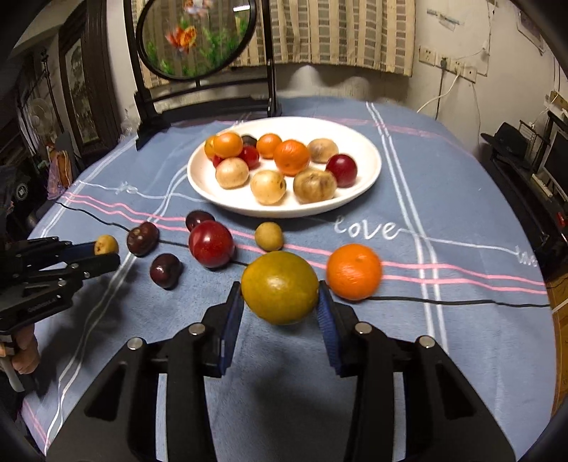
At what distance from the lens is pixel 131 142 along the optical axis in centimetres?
45.7

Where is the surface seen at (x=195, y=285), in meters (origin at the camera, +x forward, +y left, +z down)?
(0.182, 0.077, 0.048)

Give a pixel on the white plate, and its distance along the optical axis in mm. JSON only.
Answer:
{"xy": [369, 178], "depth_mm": 230}

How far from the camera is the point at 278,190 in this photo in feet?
0.714

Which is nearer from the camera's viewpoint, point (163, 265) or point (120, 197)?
point (163, 265)

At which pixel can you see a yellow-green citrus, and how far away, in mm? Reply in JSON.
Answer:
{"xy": [280, 292], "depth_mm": 96}

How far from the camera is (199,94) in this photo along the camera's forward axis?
1.004 m

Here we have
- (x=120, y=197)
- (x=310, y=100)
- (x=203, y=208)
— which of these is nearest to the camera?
(x=203, y=208)

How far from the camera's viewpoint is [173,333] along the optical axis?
150mm

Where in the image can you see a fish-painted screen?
(195, 39)

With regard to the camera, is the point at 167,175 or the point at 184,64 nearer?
the point at 167,175

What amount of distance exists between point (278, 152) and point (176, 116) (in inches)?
14.89

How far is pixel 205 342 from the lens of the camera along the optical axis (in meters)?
0.070

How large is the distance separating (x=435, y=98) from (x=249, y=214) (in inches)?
41.75

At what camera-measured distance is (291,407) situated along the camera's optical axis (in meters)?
0.109

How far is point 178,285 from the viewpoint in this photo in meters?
0.183

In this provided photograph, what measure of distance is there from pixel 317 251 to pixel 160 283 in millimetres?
147

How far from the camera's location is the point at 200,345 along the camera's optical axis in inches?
2.68

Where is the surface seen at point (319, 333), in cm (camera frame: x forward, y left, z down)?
(14.6, -2.8, 7.5)

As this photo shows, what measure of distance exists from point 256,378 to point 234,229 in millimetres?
145
